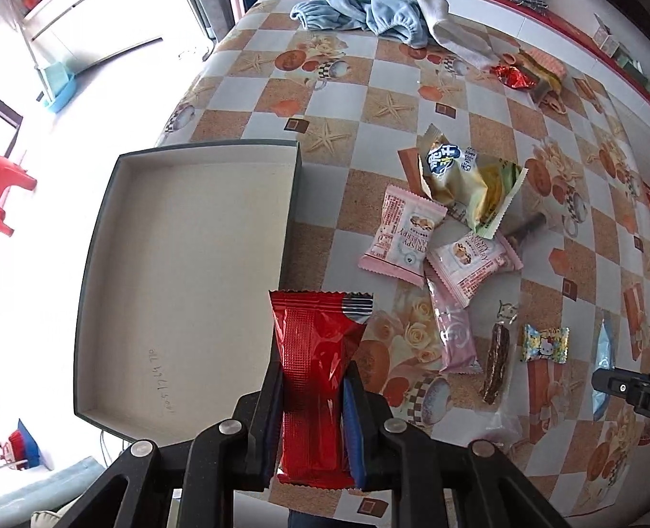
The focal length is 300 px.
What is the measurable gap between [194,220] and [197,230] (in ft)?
0.039

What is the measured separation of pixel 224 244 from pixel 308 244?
0.078m

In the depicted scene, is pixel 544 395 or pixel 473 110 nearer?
pixel 544 395

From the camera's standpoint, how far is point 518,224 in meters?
0.257

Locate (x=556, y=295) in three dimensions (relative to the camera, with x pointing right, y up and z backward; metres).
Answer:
(0.242, -0.025, -0.237)

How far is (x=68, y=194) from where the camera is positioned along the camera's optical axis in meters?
0.756

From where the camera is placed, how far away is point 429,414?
21.9 centimetres

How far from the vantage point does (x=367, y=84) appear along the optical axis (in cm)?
31.2

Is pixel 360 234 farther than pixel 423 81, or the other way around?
pixel 423 81

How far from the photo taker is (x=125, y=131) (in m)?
0.815

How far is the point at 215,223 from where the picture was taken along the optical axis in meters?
0.266

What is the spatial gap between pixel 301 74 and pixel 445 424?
1.381ft

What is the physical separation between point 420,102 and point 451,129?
0.050m

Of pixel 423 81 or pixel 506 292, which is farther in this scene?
pixel 423 81

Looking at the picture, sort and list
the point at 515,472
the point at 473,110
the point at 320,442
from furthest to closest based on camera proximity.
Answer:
the point at 473,110, the point at 320,442, the point at 515,472

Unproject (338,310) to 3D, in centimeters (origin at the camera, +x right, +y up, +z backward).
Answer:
(0.5, -1.7, -10.5)

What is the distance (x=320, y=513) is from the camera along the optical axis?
0.197m

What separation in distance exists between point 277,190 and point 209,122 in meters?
0.141

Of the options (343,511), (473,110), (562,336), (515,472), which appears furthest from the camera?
(473,110)

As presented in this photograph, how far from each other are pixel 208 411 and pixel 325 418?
17.9 cm

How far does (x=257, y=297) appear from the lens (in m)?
0.246

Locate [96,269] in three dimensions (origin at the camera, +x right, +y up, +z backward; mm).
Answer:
(-237, 1, -240)

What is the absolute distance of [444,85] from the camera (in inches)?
12.21
